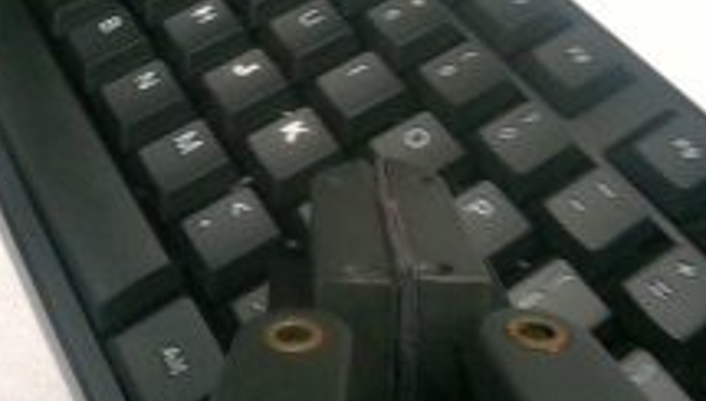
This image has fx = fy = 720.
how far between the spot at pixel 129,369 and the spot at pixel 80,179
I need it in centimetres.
The straight-line distance between the spot at pixel 129,369 and the spot at pixel 80,179 is 4.0 cm.
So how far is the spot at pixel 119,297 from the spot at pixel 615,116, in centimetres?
From the spot at pixel 119,297 to the spot at pixel 615,116 it is 10.1 cm.
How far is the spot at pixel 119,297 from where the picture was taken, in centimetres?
The camera is separated from the spot at pixel 119,297 by 12.2 cm.
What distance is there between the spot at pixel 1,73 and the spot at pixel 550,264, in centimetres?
In the real scene, the spot at pixel 1,73 and the spot at pixel 550,264 are separated by 11.8 cm, point to point.
